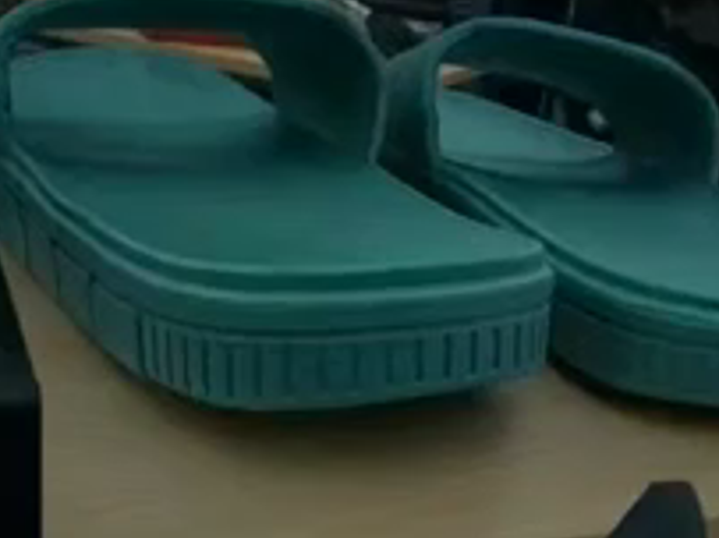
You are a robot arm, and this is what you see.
distance between the spot at pixel (x=150, y=263) and the shelf at (x=295, y=500):
4.9 cm
the shelf at (x=295, y=500) observed depth:
20.4 cm
3D distance between the spot at pixel (x=433, y=316) and the spot at pixel (x=83, y=150):
11.7 cm
depth of the spot at pixel (x=568, y=525):
20.6 cm
depth reading for the spot at pixel (x=150, y=263):
21.4 cm
